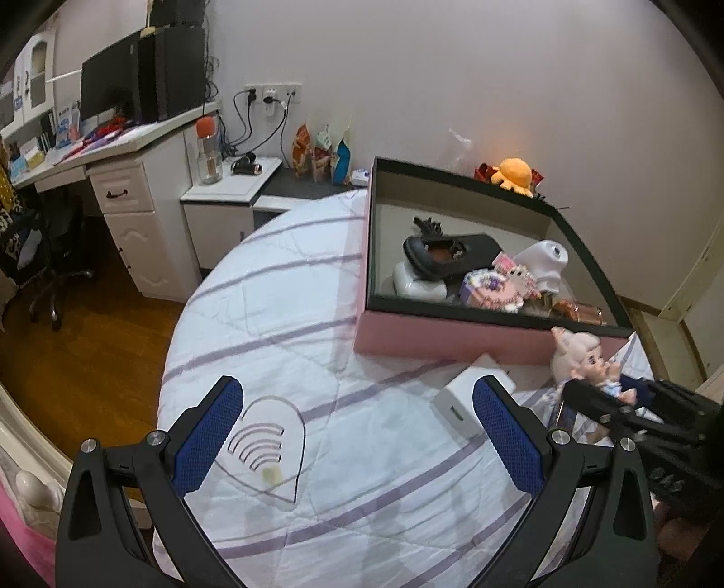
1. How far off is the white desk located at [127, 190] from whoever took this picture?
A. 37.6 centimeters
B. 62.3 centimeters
B. 62.3 centimeters
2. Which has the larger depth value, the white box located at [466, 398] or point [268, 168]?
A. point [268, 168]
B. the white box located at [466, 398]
A. point [268, 168]
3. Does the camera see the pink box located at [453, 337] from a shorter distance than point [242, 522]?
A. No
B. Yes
A. No
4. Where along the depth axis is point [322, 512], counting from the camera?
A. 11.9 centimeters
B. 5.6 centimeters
A. 11.9 centimeters
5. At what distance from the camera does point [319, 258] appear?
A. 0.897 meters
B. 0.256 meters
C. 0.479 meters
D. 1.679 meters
B. 0.256 meters
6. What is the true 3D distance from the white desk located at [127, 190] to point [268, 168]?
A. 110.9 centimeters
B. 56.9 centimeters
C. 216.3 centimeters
B. 56.9 centimeters
